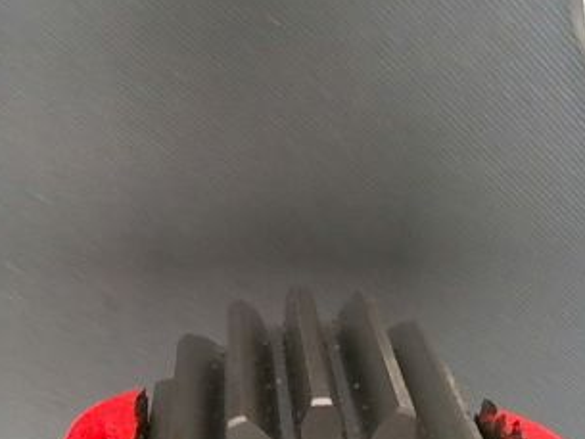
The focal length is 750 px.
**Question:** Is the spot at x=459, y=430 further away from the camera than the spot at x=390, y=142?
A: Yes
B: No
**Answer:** B

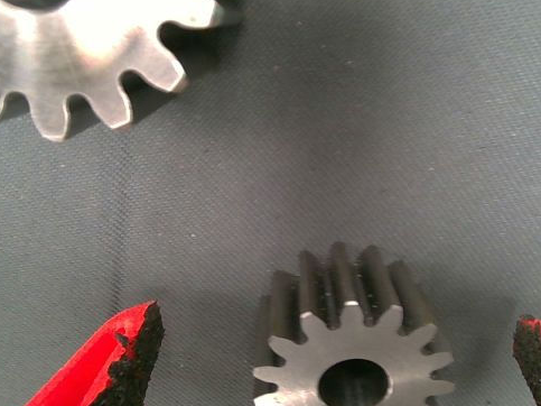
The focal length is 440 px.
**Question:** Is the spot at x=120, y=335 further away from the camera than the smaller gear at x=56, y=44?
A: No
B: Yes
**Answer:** B

